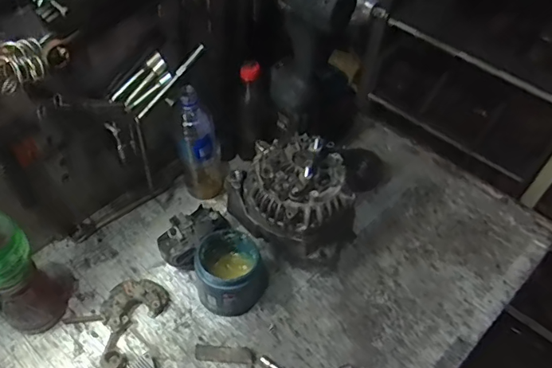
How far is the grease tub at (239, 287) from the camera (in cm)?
70.8
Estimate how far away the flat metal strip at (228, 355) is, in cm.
68.7
